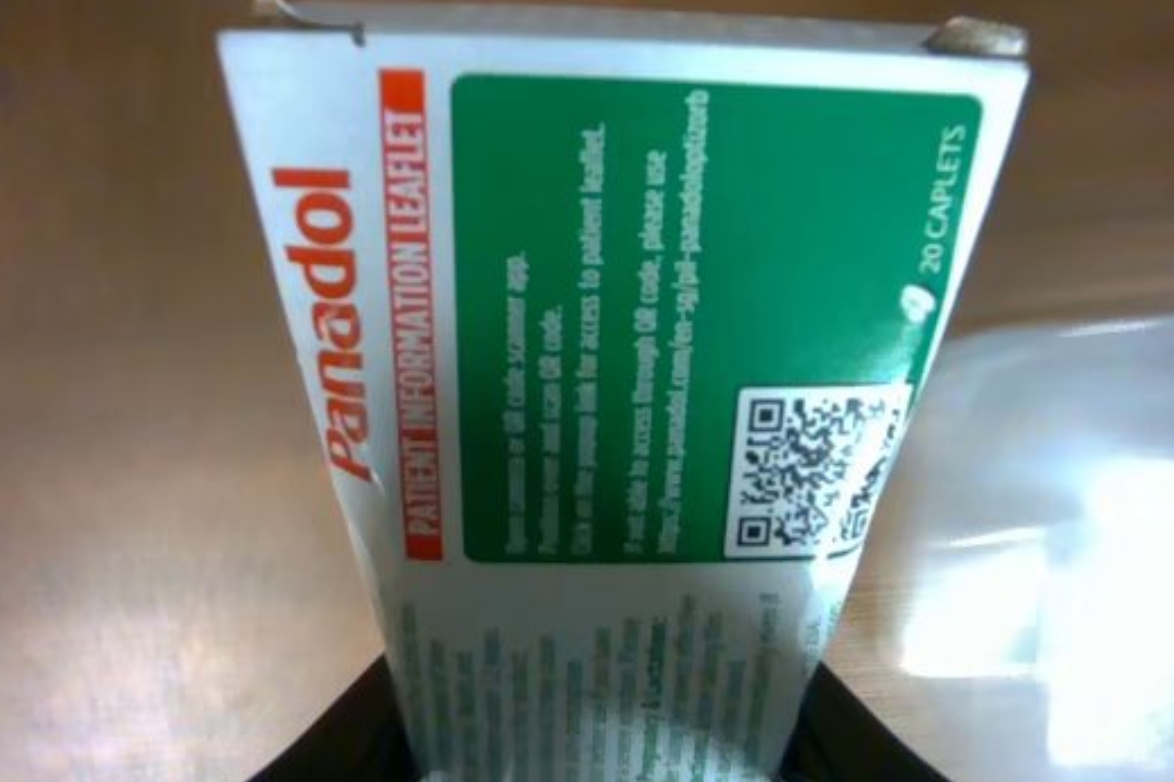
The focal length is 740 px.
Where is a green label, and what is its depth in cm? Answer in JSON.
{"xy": [709, 224], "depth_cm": 5.0}
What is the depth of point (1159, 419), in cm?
20.1
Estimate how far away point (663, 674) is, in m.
0.065
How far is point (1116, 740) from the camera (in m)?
0.236
